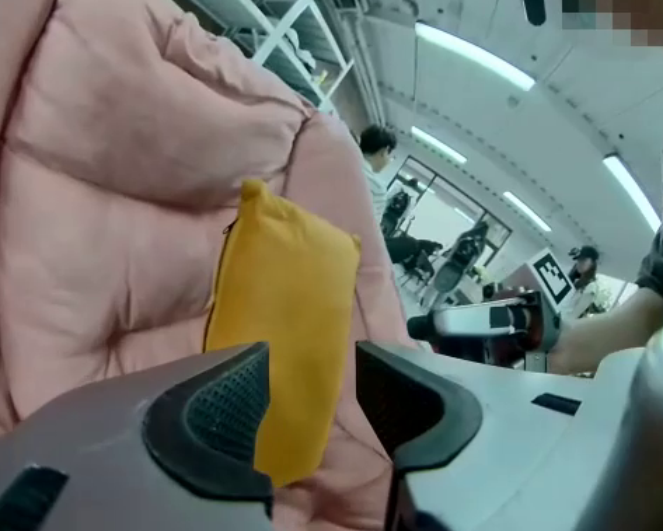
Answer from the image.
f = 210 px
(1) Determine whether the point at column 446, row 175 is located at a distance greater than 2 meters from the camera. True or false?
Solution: true
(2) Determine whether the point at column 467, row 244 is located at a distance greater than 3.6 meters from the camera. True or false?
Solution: false
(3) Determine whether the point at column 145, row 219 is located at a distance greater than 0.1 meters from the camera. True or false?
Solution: true
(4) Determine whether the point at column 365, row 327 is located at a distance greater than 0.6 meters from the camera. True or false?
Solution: false
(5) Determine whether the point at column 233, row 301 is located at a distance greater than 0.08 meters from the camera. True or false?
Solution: true
